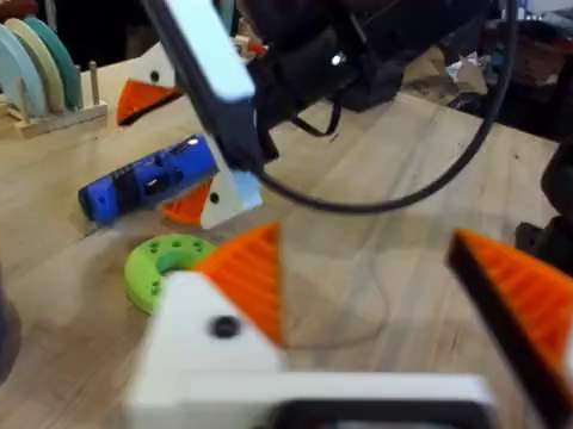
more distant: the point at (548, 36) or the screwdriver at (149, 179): the point at (548, 36)
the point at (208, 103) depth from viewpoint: 23.9 centimetres
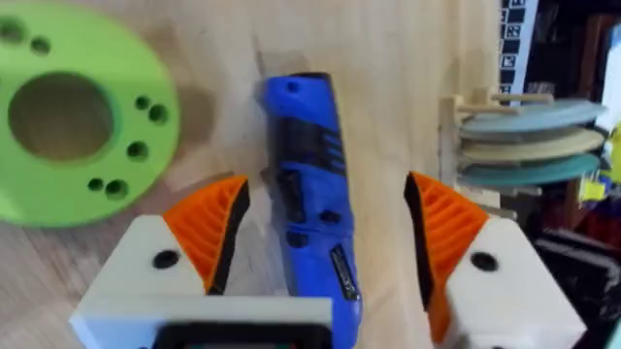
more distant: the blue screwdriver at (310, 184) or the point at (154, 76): the blue screwdriver at (310, 184)
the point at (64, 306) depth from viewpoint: 17.1 centimetres
